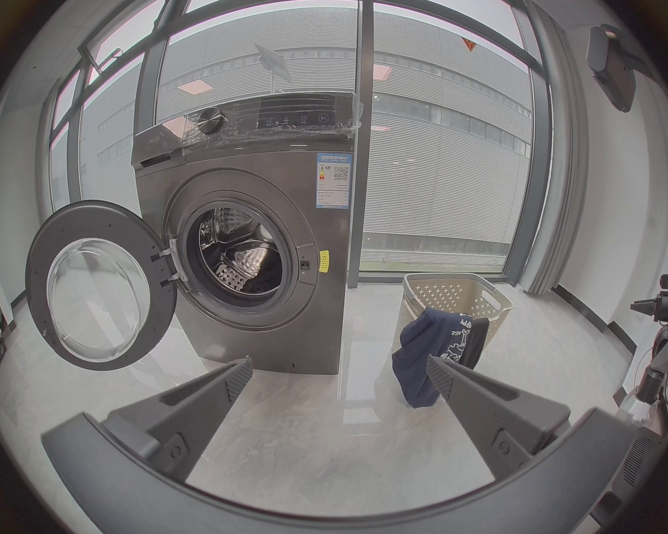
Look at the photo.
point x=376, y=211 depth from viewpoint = 1153 mm
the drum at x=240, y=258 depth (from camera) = 762 mm
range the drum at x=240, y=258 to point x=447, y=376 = 835 mm
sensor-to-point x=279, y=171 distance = 341 mm
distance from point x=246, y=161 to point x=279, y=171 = 76 mm
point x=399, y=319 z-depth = 687 mm
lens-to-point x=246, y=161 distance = 329 mm
